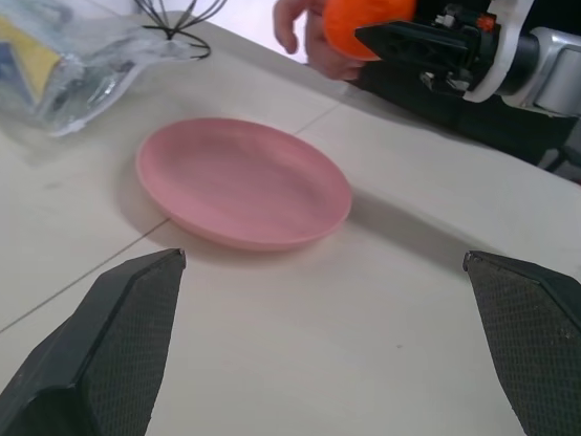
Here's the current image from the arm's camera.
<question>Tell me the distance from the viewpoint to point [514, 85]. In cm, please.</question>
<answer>31.1 cm</answer>
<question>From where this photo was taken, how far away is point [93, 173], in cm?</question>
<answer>35.1 cm</answer>
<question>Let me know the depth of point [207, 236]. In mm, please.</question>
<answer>309 mm</answer>
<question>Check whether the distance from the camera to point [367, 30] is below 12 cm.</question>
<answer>no</answer>
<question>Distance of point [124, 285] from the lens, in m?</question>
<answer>0.071 m</answer>
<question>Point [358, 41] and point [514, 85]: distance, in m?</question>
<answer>0.123 m</answer>
